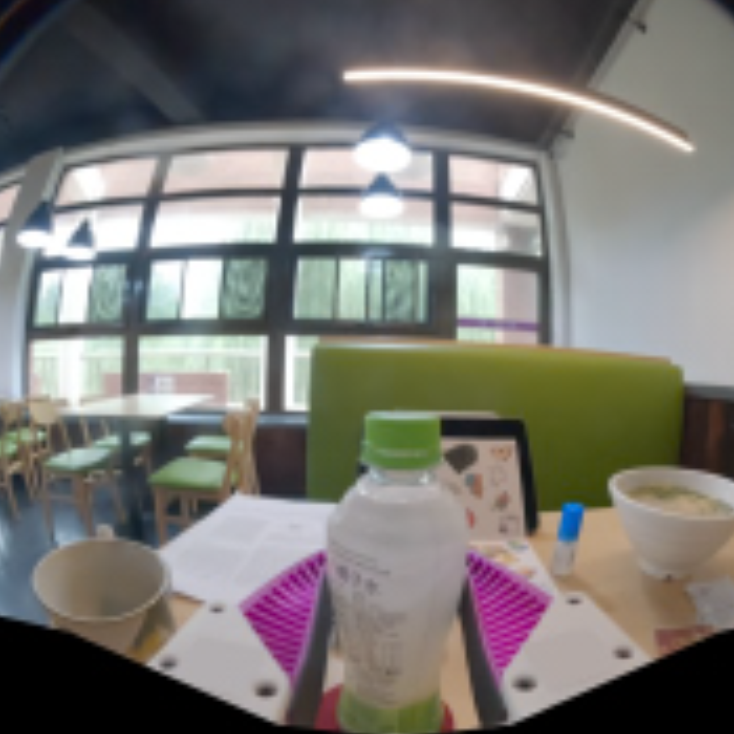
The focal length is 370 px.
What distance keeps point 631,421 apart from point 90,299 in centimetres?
394.9

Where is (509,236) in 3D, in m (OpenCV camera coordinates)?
(1.294, -1.243, 3.093)

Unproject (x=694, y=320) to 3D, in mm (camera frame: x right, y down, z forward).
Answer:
(1560, -283, 1221)

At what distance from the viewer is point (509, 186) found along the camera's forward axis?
3106mm

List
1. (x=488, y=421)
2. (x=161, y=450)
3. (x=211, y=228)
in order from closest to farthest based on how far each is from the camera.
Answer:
1. (x=488, y=421)
2. (x=161, y=450)
3. (x=211, y=228)

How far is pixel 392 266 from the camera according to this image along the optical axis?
305.3 centimetres

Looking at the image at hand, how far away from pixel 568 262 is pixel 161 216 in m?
3.638

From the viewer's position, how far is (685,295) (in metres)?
1.278

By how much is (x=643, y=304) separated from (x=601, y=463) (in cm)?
133.8

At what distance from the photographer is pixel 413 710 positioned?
0.387ft

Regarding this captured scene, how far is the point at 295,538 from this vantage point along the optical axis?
0.429 metres

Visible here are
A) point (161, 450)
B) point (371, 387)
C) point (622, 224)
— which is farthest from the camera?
point (161, 450)

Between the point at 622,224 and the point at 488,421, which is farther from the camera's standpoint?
the point at 622,224

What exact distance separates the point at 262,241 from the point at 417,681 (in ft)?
10.597

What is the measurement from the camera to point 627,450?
0.950 meters

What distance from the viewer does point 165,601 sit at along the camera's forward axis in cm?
15.8

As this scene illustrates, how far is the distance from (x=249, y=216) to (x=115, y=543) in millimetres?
3226

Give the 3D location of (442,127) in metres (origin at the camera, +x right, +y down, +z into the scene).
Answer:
(0.641, -2.254, 2.826)

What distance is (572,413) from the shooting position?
3.235 ft

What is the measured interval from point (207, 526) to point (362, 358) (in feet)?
2.325

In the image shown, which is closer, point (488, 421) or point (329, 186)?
point (488, 421)

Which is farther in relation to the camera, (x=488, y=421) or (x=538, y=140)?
(x=538, y=140)

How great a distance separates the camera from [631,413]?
961 millimetres
